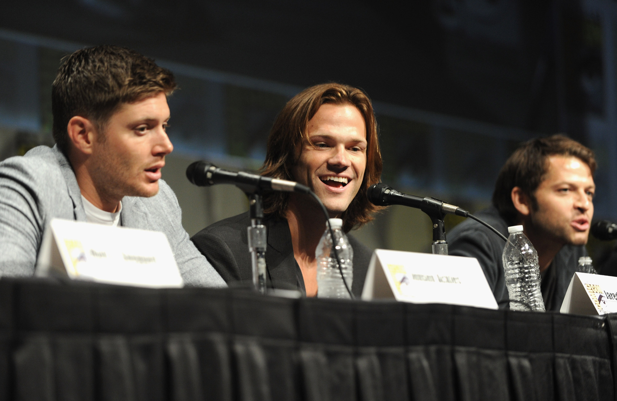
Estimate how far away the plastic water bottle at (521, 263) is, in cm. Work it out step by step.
Opposite edges: (515, 225), (527, 311)
Actual size across the view ≈ 18.0 cm
Apparent size = √((527 − 515)² + (311 − 225)²) = 87 px
Focal length ≈ 3490 px
Distance from the camera = focal length × actual size ÷ apparent size = 3490 × 18.0 ÷ 87 = 722.1 cm
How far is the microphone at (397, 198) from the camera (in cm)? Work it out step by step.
Opposite edges: (367, 196), (467, 211)
Actual size across the view ≈ 20.4 cm
Apparent size = √((467 − 367)² + (211 − 196)²) = 101 px
Distance from the camera = focal length × actual size ÷ apparent size = 3490 × 20.4 ÷ 101 = 704.9 cm
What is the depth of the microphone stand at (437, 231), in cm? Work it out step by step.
Opposite edges: (433, 210), (444, 254)
Actual size across the view ≈ 9.2 cm
Apparent size = √((444 − 433)² + (254 − 210)²) = 45 px
Distance from the camera = focal length × actual size ÷ apparent size = 3490 × 9.2 ÷ 45 = 713.5 cm
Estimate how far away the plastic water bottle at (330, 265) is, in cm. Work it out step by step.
Opposite edges: (334, 218), (334, 297)
Actual size across the view ≈ 15.8 cm
Apparent size = 297 − 218 = 79 px
Distance from the camera = focal length × actual size ÷ apparent size = 3490 × 15.8 ÷ 79 = 698.0 cm
